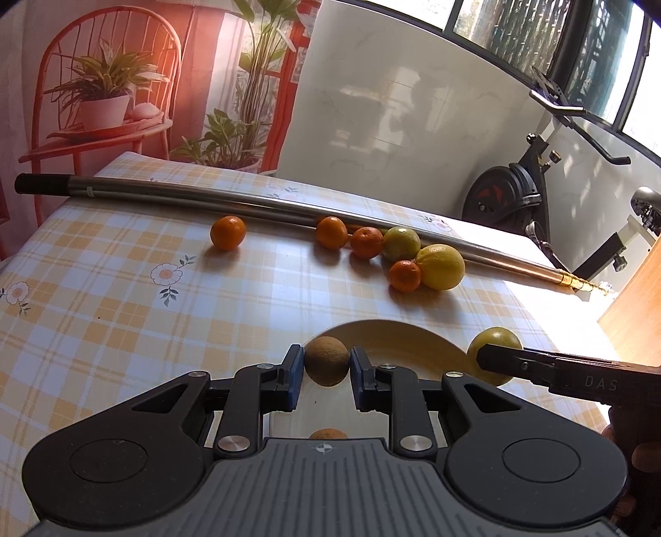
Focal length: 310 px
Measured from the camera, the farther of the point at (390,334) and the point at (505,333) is the point at (390,334).
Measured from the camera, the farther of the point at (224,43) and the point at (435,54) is the point at (435,54).
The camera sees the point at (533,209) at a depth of 1028 millimeters.
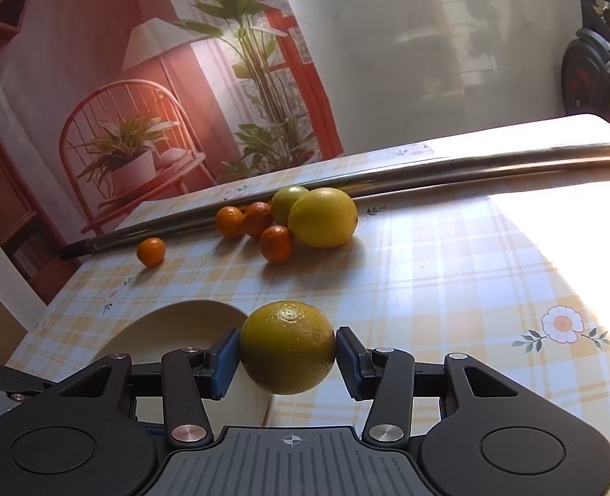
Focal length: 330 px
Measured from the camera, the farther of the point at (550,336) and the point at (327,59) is the point at (327,59).
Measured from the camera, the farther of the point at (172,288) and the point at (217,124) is the point at (217,124).
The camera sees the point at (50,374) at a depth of 301 millimeters.
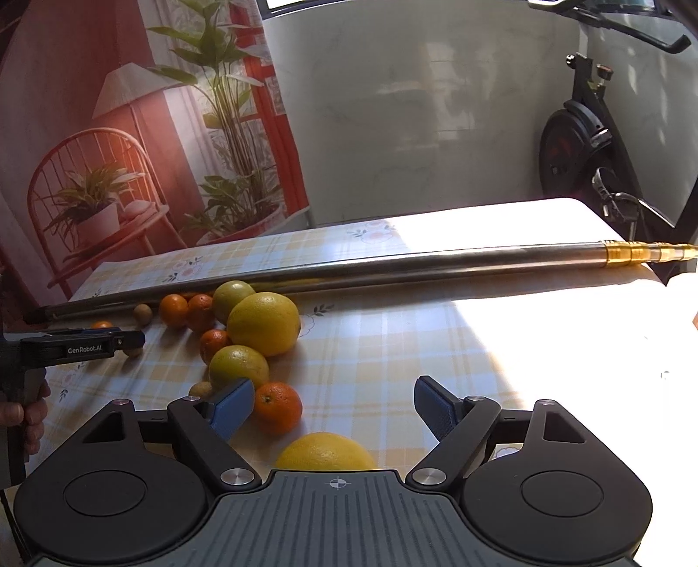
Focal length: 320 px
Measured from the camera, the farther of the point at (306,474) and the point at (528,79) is the point at (528,79).
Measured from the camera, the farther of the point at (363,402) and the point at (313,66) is the point at (313,66).
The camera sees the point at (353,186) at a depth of 1348 millimeters.
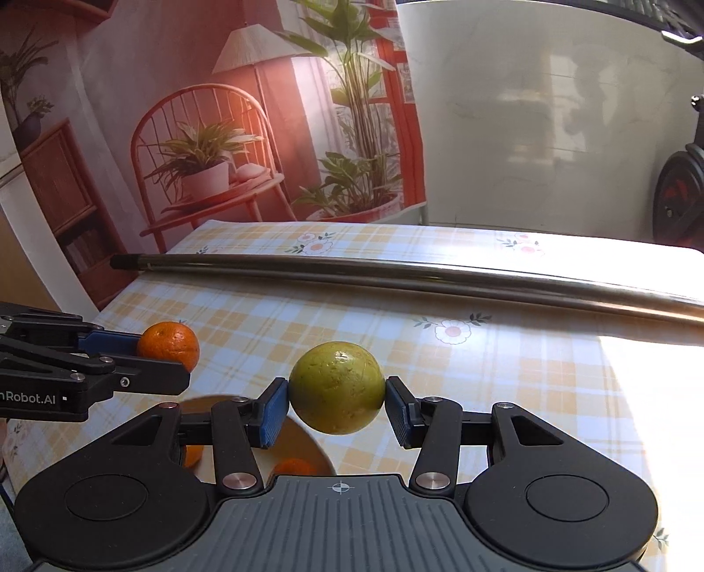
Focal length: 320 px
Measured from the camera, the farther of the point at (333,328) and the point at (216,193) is the point at (216,193).
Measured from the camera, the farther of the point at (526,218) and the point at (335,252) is the point at (526,218).
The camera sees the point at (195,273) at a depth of 446 millimeters.
